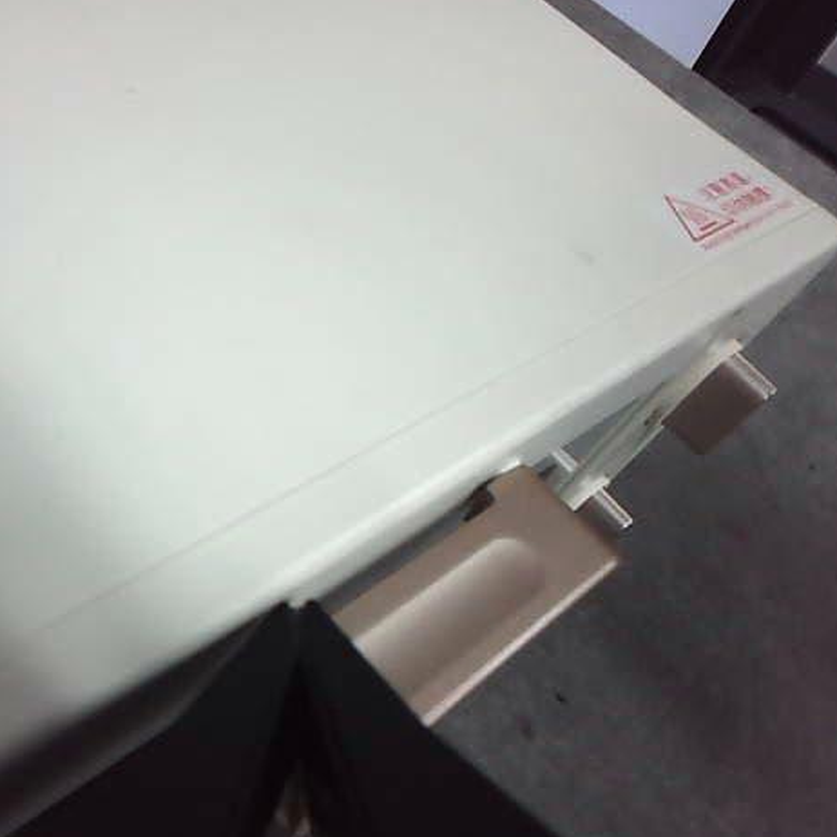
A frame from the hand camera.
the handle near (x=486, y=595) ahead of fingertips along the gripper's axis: 2 centimeters
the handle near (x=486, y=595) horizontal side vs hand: right
